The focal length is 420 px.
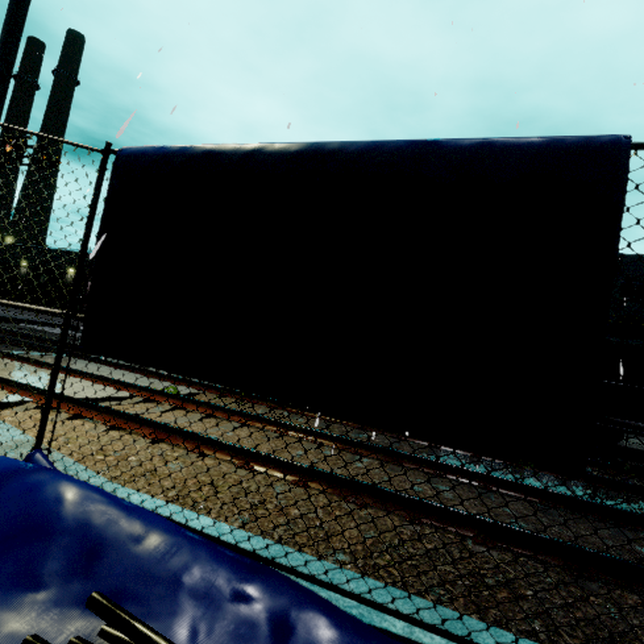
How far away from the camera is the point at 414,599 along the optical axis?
3125mm

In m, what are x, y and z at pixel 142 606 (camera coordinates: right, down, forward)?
(-0.94, 1.48, 2.24)

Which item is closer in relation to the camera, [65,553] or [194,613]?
[194,613]

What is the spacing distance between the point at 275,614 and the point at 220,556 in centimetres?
47

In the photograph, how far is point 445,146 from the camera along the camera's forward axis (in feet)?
9.03

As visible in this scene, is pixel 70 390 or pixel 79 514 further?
pixel 70 390

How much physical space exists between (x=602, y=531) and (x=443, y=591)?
3.06 meters

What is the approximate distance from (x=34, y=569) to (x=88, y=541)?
27 cm

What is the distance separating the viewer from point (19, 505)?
2.67 meters

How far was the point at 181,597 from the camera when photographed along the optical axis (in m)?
2.30

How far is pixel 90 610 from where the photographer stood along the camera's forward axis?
6.71 feet

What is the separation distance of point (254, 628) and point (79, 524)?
1.23 metres

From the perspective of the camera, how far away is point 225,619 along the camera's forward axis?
224 centimetres

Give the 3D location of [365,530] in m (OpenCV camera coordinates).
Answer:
(0.39, 1.87, 3.86)

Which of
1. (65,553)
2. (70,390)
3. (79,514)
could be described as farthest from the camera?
(70,390)

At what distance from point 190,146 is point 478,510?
492 centimetres

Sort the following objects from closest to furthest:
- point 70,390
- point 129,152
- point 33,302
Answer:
point 129,152, point 70,390, point 33,302

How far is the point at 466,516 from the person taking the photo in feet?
13.3

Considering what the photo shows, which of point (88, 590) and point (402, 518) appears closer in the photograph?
point (88, 590)

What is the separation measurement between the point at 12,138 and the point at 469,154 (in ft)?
80.1

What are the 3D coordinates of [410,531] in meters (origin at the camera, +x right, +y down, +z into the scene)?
(0.81, 1.91, 3.92)

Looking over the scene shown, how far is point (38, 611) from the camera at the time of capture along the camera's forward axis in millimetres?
2158

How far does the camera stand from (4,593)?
223 cm
